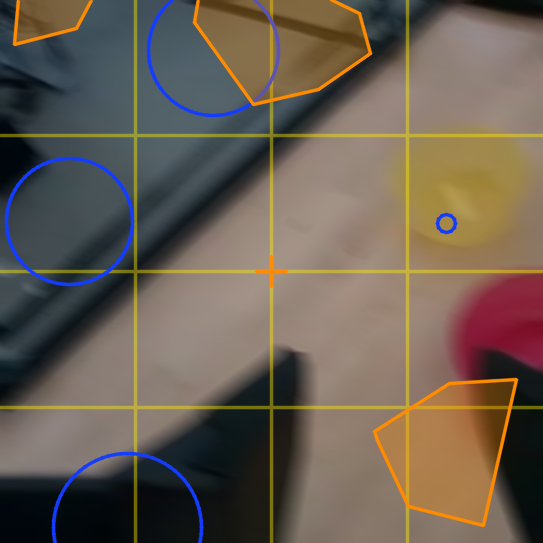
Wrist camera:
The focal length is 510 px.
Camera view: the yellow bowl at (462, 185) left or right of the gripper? Right
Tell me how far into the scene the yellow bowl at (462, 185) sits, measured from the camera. 492 mm
